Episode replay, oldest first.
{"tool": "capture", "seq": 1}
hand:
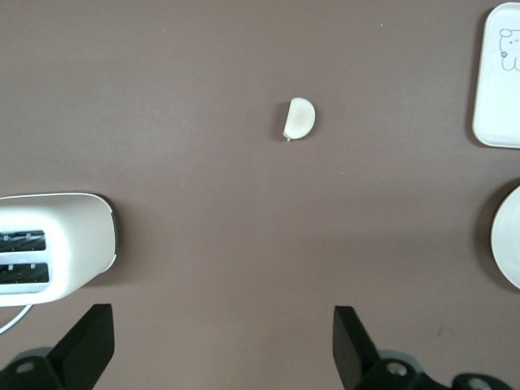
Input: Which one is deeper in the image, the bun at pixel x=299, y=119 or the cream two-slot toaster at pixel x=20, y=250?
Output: the bun
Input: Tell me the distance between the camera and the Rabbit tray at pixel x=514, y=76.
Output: 599 mm
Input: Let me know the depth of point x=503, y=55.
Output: 596 mm
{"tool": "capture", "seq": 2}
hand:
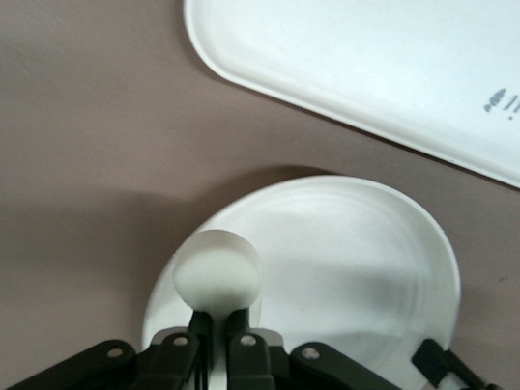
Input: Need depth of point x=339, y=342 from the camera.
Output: 258 mm
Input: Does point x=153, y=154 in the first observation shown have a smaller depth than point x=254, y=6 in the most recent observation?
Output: no
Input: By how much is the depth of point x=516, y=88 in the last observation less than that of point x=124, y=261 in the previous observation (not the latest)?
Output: 390 mm
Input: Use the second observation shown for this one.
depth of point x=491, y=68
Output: 226 mm
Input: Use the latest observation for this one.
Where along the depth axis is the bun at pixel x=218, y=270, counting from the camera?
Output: 135 mm
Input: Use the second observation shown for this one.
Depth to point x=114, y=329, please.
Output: 231 mm
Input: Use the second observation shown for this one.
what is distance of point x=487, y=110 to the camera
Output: 235 mm
